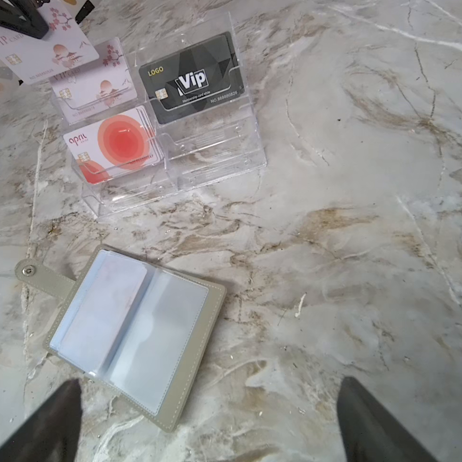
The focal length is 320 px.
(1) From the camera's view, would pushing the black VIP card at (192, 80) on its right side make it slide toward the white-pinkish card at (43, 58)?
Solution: Yes.
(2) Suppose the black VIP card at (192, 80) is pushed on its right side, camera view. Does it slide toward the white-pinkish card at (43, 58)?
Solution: Yes.
